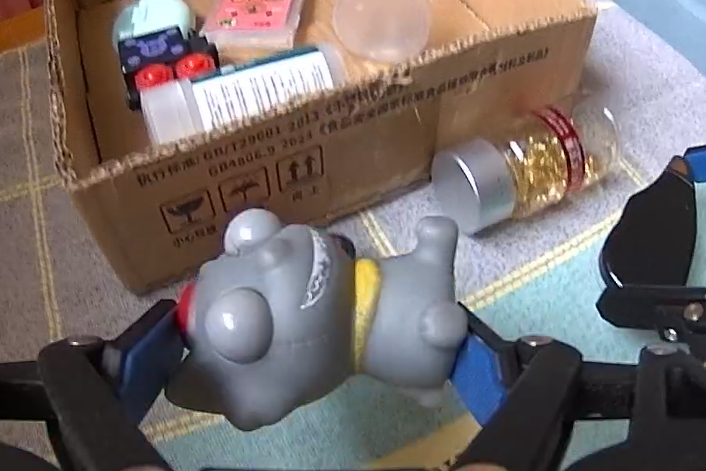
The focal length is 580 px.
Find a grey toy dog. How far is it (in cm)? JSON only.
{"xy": [318, 313], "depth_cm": 12.0}
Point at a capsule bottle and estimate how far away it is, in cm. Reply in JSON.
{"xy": [527, 165], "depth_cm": 24.5}
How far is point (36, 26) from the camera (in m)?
0.403
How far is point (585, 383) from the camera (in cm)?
9.0
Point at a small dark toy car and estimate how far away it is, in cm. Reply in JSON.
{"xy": [163, 57], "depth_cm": 28.5}
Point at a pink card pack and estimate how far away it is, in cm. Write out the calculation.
Pixel: (257, 5)
Endpoints: (213, 10), (300, 10)
Size in the image = 300 - 213 = 87 px
Actual size ≈ 5.5 cm
Depth = focal length * actual size / size in the image = 580 * 5.5 / 87 = 36.7 cm
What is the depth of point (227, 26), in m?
0.332
